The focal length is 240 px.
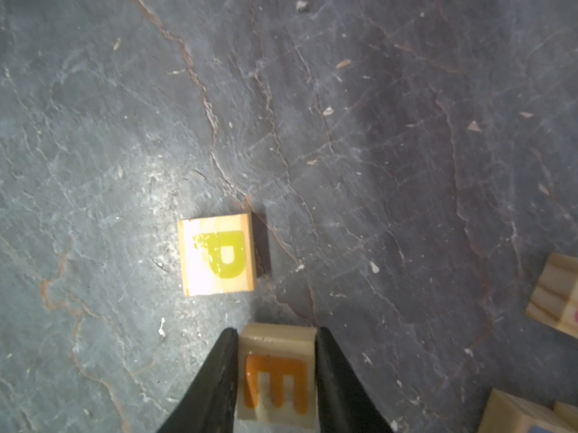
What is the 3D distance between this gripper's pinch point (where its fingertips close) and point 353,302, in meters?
0.042

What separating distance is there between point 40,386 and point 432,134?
0.713 ft

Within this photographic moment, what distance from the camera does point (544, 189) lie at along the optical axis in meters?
0.119

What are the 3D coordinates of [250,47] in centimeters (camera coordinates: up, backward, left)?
(7.3, -11.0, 1.8)

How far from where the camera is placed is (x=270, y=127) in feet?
0.368

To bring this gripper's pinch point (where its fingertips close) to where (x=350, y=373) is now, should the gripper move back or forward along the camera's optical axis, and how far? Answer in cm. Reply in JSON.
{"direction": "back", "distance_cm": 2.3}

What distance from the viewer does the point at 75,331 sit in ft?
0.369

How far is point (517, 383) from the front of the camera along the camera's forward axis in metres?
0.122

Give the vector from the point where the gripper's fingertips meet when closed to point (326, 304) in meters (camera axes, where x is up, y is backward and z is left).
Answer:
(0.009, -0.020, -0.022)

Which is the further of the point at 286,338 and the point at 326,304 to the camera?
the point at 326,304

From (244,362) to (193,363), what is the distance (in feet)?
0.137

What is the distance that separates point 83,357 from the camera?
11.3 cm

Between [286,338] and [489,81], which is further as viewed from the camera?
[489,81]

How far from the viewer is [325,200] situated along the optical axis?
0.376ft

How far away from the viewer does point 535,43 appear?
0.115m

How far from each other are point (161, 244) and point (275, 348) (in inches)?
2.69

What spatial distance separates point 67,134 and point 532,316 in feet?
0.755

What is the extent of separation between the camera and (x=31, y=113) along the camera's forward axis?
0.107 m

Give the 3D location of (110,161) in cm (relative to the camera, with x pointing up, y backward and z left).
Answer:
(2.4, -11.0, 8.4)

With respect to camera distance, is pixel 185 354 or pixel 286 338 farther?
pixel 185 354

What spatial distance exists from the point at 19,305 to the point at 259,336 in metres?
0.120

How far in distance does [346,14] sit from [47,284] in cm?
18.4

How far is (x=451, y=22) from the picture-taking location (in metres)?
0.113

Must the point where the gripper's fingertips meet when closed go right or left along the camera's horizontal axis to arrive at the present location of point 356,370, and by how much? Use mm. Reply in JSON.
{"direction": "right", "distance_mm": 36}

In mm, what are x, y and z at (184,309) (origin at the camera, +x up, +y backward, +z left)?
(-41, -114, 50)
